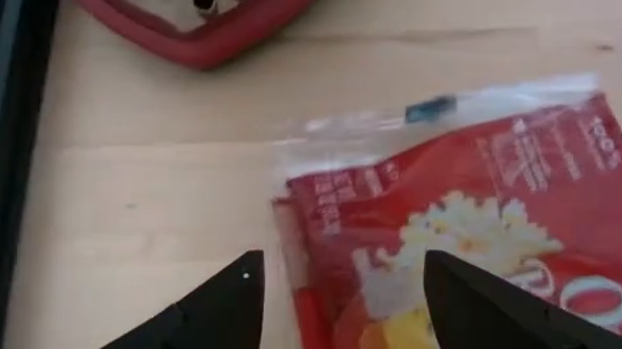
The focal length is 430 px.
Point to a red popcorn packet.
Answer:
(497, 265)

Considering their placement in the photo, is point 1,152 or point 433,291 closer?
point 433,291

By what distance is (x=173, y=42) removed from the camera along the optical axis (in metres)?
0.157

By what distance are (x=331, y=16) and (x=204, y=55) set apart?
6.0 centimetres

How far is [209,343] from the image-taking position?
63 millimetres

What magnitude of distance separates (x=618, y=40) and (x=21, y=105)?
249 millimetres

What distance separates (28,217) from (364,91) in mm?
142

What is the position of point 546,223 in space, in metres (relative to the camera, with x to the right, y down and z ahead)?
(0.072, 0.015, 0.130)

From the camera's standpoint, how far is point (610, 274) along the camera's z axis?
12.5 cm

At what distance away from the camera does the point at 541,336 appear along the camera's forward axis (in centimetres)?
6.3

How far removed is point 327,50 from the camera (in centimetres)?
18.2

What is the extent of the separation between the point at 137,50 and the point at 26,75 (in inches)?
1.76

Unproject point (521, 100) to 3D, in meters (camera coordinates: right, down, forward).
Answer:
(0.085, -0.030, 0.173)

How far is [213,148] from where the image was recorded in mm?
170

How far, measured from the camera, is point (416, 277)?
126 millimetres

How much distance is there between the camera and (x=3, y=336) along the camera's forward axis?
0.488 ft

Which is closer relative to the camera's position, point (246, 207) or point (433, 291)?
point (433, 291)

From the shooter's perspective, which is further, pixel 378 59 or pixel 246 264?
pixel 378 59
